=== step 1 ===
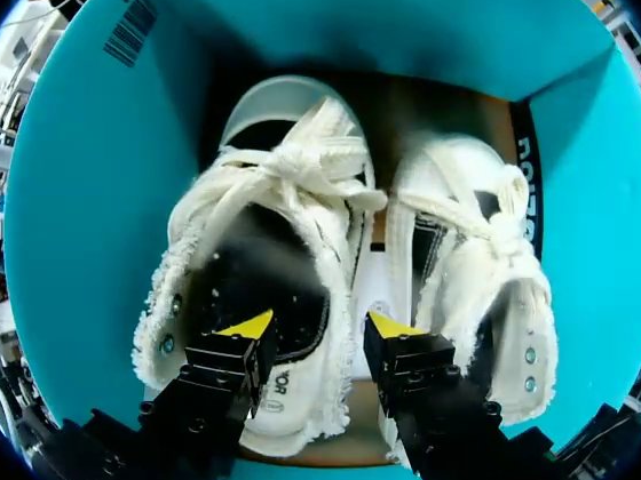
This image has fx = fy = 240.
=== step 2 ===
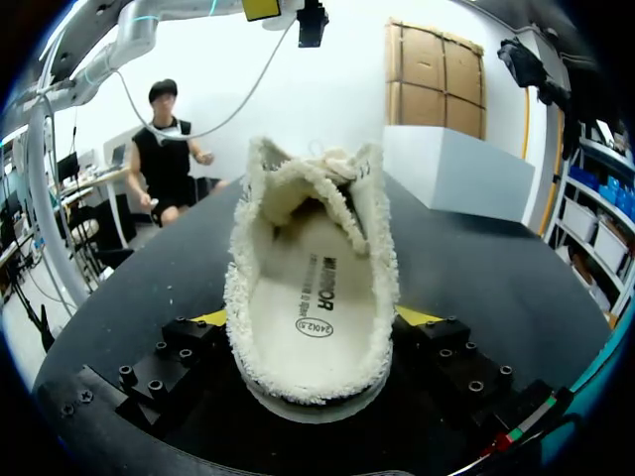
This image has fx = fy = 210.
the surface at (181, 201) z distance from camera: 1118 mm.
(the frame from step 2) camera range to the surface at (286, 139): 1400 mm.
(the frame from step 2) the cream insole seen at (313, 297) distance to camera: 104 mm.
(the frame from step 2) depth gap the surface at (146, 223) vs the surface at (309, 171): 1640 mm.
